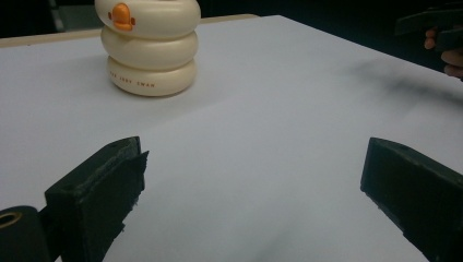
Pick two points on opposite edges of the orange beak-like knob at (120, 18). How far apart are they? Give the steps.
Real size: about 1.7 cm
Opposite edges: (113, 22), (129, 14)
Apparent size = sqrt((129 - 113)^2 + (22 - 14)^2) = 18 px
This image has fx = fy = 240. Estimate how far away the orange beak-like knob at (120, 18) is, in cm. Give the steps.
Distance = focal length * real size / apparent size = 240 * 1.7 / 18 = 22.7 cm
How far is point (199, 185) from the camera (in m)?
0.19
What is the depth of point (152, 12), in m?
0.21
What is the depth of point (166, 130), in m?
0.24
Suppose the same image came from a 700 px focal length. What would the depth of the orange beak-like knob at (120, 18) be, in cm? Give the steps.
Distance = focal length * real size / apparent size = 700 * 1.7 / 18 = 66.1 cm
